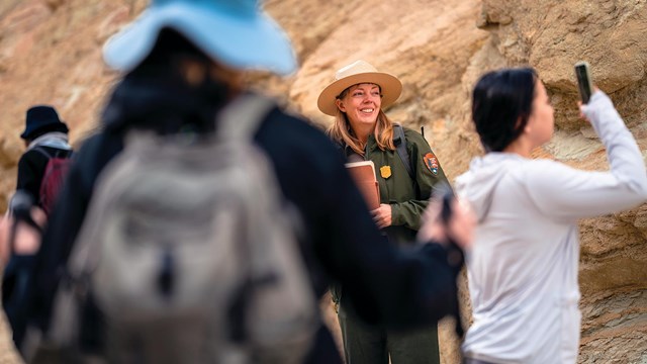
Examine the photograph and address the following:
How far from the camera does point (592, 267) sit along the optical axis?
5.70m

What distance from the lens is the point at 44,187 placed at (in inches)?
165

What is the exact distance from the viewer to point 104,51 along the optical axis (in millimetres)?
2299

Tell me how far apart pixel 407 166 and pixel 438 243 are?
304 cm

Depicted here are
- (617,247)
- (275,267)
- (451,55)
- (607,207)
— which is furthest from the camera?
(451,55)

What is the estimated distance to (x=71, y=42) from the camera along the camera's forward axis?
514 inches

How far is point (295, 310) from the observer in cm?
197

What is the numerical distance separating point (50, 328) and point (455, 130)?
18.3 feet

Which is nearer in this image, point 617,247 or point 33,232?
point 33,232

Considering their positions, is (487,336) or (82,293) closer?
(82,293)

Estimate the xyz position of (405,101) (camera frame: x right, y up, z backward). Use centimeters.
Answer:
(65, 64, -793)

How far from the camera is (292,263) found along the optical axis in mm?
1984

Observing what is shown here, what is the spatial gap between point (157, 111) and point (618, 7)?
422cm

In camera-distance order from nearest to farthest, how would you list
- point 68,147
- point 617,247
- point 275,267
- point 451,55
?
point 275,267
point 68,147
point 617,247
point 451,55

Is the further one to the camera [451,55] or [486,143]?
[451,55]

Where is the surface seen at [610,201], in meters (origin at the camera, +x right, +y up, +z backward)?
(0.86, -0.06, -3.01)

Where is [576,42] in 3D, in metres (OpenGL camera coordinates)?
(1.45, 0.80, -5.76)

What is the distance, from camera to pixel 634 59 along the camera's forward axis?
5523 mm

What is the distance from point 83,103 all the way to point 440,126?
5659mm

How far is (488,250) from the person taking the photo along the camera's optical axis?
3.18m

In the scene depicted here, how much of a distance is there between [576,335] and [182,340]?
1.64 meters

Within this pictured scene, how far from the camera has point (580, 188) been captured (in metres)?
2.98

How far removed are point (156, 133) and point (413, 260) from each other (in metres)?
0.62
